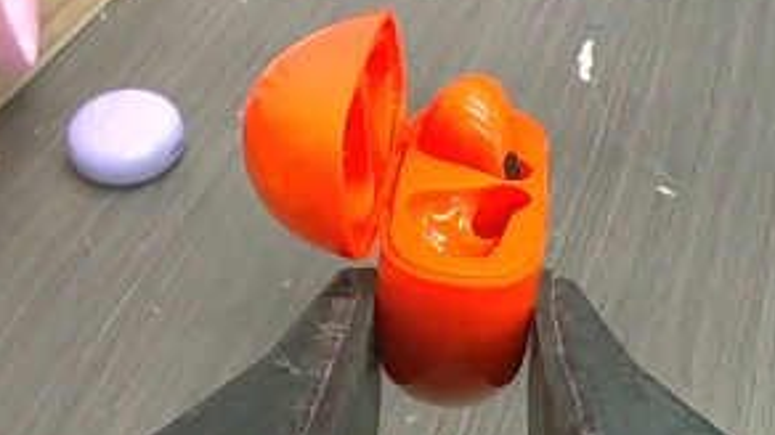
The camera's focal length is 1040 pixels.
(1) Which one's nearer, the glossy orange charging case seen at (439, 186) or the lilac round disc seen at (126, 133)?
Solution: glossy orange charging case
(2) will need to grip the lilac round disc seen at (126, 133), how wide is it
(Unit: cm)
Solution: 4.7
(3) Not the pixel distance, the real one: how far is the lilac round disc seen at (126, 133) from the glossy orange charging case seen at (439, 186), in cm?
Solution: 33.1
